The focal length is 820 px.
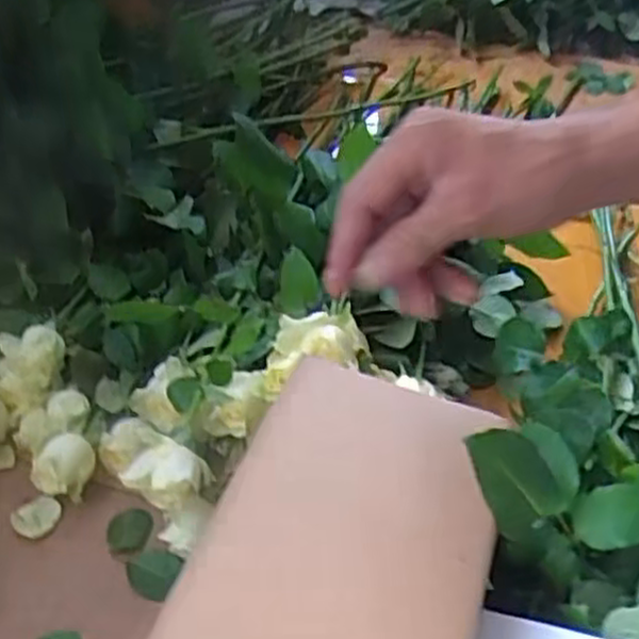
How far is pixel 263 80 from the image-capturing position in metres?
1.038

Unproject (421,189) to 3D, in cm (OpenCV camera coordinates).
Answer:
(4.9, -6.2, 41.1)

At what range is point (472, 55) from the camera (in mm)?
1302

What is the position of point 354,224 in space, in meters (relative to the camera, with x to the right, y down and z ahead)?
(0.017, -0.045, 0.410)

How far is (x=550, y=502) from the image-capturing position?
46.0cm

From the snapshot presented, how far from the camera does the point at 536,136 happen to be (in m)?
0.394

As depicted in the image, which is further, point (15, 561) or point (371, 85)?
point (371, 85)

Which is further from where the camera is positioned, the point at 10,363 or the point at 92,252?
the point at 92,252

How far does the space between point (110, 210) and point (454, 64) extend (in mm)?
690

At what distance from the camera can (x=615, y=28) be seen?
4.417 feet

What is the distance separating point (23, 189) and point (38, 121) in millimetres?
62

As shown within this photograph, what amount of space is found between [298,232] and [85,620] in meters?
0.372

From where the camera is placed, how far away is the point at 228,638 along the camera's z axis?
35.1 cm

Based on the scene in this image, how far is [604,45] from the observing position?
1.355 metres

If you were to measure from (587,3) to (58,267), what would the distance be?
3.169 feet

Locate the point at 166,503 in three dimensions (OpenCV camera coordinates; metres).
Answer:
(-0.109, 0.131, 0.570)

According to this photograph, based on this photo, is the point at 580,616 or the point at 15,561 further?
the point at 15,561

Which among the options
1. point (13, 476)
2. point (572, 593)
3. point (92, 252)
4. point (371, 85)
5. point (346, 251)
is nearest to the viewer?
point (346, 251)

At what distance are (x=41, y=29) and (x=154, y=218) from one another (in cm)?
20.6

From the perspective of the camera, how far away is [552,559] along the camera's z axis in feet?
1.575

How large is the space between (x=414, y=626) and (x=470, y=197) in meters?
0.203

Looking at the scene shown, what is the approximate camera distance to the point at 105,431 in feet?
2.109

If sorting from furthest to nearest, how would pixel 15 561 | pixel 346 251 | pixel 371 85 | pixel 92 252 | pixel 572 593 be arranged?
1. pixel 371 85
2. pixel 92 252
3. pixel 15 561
4. pixel 572 593
5. pixel 346 251
